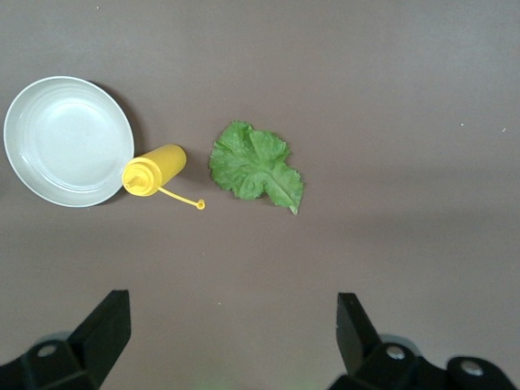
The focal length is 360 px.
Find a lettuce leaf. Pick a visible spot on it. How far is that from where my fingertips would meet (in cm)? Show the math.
Where the fingertips would meet: at (236, 300), depth ≈ 16.4 cm
Lettuce leaf: at (249, 166), depth ≈ 54.3 cm
Ahead = object depth - fingertip depth = 54.3 - 16.4 = 37.9 cm
Right of the fingertips ≈ -0.6 cm
Down from the fingertips ≈ -6.9 cm
Total distance = sqrt(ahead^2 + right^2 + down^2) = sqrt(37.9^2 + (-0.6)^2 + (-6.9)^2) = 38.5 cm
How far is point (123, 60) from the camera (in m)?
0.53
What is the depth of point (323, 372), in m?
0.64
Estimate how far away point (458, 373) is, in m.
0.09
